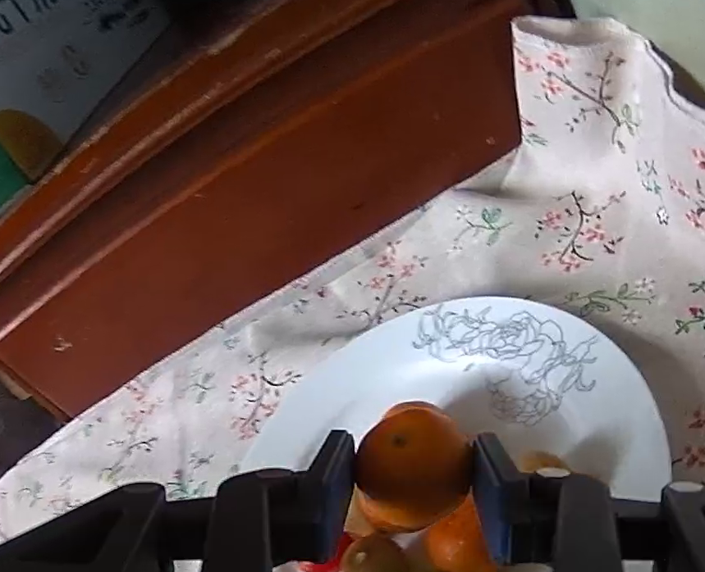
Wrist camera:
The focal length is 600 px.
Q: Is it point (345, 37) or the plate at (591, 407) that's closer to the camera?
A: the plate at (591, 407)
Q: Find the distance between point (207, 371) and the camera. Use cm.
A: 38.8 cm
Q: Which one is more distant from the lens: point (242, 438) or the orange at (413, 467)?
A: point (242, 438)
Q: Range to point (195, 135) in cm?
A: 32.2 cm
